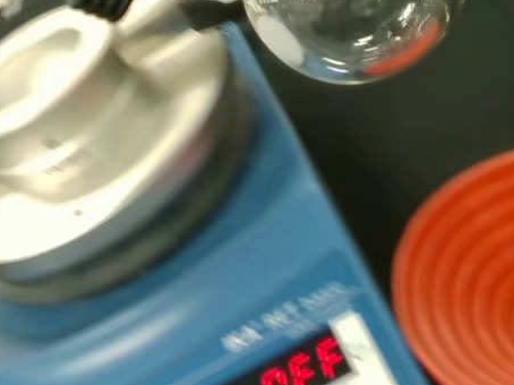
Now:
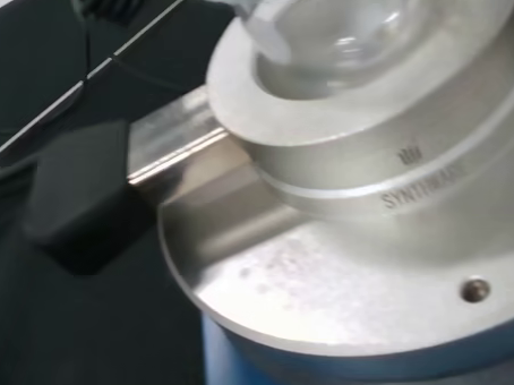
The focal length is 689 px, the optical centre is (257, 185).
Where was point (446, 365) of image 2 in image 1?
[70, 259]
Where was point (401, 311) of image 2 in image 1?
[44, 231]
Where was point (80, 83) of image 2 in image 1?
out of view
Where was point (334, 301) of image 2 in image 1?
[13, 232]
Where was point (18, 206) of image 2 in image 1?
out of view
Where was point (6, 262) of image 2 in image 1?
out of view
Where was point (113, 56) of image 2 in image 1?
out of view
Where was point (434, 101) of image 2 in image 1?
[56, 111]
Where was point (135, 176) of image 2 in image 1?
out of view
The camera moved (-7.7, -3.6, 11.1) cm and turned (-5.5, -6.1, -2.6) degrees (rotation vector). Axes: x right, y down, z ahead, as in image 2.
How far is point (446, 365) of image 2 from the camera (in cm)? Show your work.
In image 1: (70, 259)
Lens distortion: small
Corrected for the turn = (70, 259) rotated by (5.5, 6.1, 2.6) degrees = (146, 185)
Shift in x = 146 − 446 = -300 px
Pixels from centre = 146 − 257 = -111 px
Depth = (focal length × move right − pixels from centre × move ahead) ÷ shift = (689 × (-7.7) − (-111) × 11.1) ÷ (-300) = (-5305.3 − (-1232.1)) ÷ (-300) = -4073.2 ÷ (-300) = 13.6 cm
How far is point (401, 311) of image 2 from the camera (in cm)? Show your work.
In image 1: (44, 231)
Lens distortion: small
Corrected for the turn = (44, 231) rotated by (5.5, 6.1, 2.6) degrees = (122, 157)
Shift in x = 122 − 401 = -279 px
Pixels from centre = 122 − 257 = -135 px
Depth = (focal length × move right − pixels from centre × move ahead) ÷ shift = (689 × (-7.7) − (-135) × 11.1) ÷ (-279) = (-5305.3 − (-1498.5)) ÷ (-279) = -3806.8 ÷ (-279) = 13.6 cm
